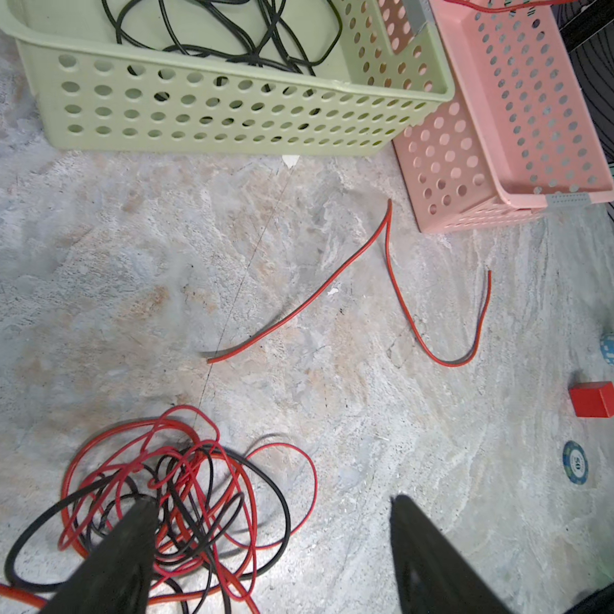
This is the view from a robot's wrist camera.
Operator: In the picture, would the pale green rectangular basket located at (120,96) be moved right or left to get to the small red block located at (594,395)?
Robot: right
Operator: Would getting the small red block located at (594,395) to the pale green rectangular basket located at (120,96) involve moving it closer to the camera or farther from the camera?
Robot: closer
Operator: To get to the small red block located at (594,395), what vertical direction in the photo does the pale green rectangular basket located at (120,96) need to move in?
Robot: down
